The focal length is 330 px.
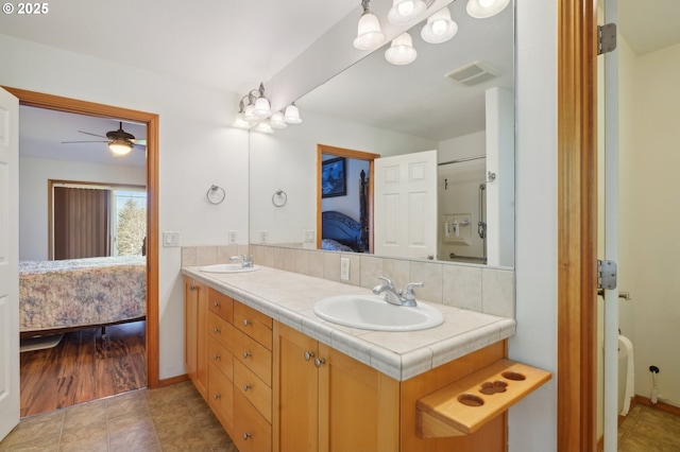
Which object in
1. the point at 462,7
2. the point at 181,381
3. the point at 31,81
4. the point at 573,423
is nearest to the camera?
the point at 573,423

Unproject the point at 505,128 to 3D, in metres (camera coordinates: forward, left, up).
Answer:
(1.19, -0.59, 0.35)

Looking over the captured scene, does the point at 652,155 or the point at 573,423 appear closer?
the point at 573,423

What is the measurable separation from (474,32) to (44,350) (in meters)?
4.27

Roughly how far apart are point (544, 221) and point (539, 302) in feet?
0.87

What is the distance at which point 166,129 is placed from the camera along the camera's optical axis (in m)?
2.46

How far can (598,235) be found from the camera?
116cm

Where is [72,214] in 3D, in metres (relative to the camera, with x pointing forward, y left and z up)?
(5.74, 4.61, 0.19)

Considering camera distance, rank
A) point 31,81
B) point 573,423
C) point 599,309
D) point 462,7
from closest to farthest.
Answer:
point 573,423 → point 462,7 → point 599,309 → point 31,81

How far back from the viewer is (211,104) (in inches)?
105

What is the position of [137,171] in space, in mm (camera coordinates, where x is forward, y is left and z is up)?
(6008, 3655, 988)

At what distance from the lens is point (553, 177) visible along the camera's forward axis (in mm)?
1053

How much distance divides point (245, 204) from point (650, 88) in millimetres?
2957

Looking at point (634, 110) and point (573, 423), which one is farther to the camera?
point (634, 110)

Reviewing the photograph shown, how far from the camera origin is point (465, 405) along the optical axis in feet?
2.77

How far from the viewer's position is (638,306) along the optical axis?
2166mm

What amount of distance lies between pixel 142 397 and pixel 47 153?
181 inches

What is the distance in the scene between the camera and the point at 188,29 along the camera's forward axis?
1899 mm

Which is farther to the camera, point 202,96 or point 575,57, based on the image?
point 202,96

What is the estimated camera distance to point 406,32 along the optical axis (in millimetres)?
1545

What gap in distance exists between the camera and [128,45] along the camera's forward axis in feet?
6.77

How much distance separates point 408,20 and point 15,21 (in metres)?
2.14

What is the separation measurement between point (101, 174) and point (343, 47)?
563cm
